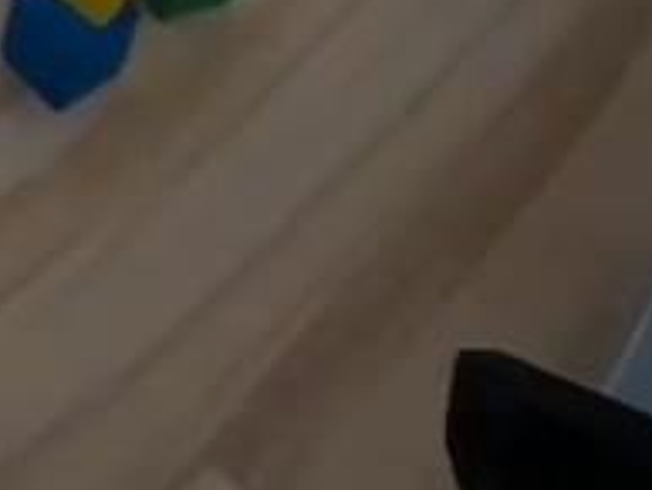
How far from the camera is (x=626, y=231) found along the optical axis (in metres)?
0.402

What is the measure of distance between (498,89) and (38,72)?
16.9 centimetres

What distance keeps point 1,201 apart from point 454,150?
158 mm

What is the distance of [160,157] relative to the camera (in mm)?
346

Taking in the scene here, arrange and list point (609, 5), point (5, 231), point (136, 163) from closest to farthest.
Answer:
point (5, 231)
point (136, 163)
point (609, 5)

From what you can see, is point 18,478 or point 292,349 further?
point 292,349

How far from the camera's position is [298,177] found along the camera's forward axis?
36.2 centimetres

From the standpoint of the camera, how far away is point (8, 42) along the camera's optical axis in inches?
13.07

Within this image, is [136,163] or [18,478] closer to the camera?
[18,478]

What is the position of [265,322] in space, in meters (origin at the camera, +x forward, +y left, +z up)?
(0.330, 0.019, -0.023)

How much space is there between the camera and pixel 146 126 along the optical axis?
0.350 metres

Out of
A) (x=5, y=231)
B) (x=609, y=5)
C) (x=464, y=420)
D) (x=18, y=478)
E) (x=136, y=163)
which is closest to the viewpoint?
(x=464, y=420)

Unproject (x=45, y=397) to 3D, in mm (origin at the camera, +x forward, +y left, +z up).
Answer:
(292, 76, -42)

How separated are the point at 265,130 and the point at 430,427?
0.355ft

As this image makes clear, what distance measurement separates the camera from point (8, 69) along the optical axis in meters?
0.341

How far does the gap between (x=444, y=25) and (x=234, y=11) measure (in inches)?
3.18

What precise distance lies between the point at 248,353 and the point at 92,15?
110mm

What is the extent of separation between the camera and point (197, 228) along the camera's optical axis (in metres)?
0.337

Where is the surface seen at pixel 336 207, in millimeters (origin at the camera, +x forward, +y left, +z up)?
(362, -2, 12)

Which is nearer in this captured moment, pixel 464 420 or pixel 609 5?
pixel 464 420

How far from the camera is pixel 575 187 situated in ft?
1.324

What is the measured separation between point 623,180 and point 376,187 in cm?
9.4

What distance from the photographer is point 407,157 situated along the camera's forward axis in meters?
0.383
